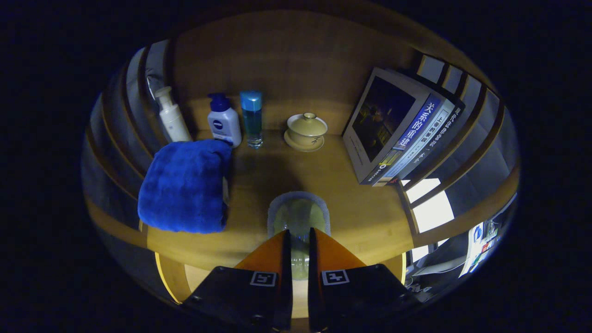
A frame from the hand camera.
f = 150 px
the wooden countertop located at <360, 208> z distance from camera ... 26.7 centimetres
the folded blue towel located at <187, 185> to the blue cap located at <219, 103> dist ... 16.0 centimetres
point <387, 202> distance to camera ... 28.3 centimetres
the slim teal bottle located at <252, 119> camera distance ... 24.3 centimetres
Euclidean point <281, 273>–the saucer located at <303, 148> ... 27.8 centimetres
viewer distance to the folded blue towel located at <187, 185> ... 17.2 centimetres
